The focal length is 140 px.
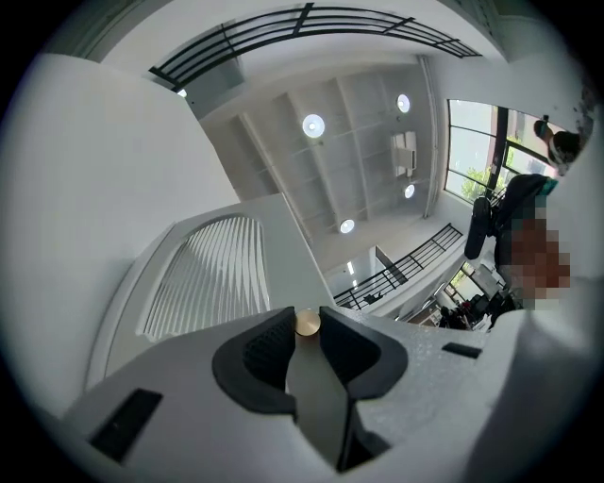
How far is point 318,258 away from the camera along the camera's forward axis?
5.697 metres

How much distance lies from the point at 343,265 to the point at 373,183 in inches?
133.76

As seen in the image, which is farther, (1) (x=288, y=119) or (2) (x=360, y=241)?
(2) (x=360, y=241)

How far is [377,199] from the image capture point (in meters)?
5.173

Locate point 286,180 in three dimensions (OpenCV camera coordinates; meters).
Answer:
(-0.564, -1.788, 4.178)

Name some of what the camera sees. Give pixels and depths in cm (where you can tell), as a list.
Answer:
- ribbed insert panel [209,280]
- small round brass door knob [308,323]: 10.5 cm

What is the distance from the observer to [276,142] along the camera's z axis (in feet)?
11.447

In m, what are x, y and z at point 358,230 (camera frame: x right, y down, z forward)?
(2.246, -0.340, 5.786)

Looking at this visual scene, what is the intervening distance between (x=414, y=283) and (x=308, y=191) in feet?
14.441

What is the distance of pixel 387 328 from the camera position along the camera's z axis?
2.49 inches

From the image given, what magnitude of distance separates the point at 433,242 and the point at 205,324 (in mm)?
6193

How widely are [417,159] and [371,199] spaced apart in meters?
2.332

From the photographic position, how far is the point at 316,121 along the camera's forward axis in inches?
108.05

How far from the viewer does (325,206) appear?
4.994 meters

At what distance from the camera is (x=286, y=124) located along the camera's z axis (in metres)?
3.245

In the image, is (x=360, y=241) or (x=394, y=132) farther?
(x=360, y=241)

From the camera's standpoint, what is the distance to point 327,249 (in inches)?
225.04

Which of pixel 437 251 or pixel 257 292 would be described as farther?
pixel 437 251
